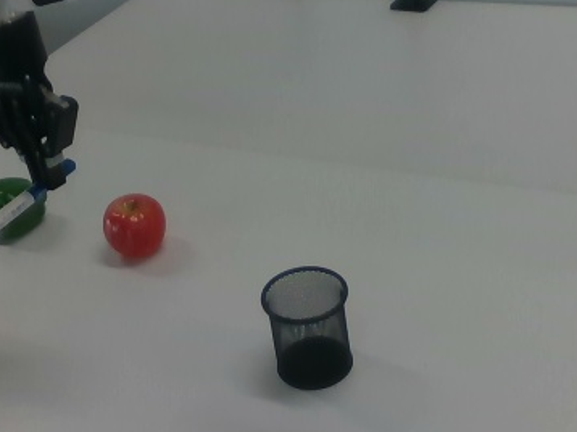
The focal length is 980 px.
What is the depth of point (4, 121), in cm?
97.4
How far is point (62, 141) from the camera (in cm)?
96.6
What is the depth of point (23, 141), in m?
0.997
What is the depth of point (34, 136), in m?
0.959
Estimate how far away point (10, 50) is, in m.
0.910
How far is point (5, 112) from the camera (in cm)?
96.3
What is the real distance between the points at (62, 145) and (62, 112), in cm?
4.8
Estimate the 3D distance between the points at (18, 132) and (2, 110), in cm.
3.0
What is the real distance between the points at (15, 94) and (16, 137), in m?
0.052
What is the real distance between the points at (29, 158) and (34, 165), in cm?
0.9
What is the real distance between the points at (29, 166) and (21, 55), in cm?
12.9
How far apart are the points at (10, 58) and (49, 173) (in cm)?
12.9
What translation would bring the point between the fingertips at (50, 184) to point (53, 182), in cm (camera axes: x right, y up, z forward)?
0.7, 0.1, -1.7
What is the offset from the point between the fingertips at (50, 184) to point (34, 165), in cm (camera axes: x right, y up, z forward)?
-1.5, 2.0, -0.8
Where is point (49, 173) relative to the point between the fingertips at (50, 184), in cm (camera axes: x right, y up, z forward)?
0.4, 1.1, -2.3
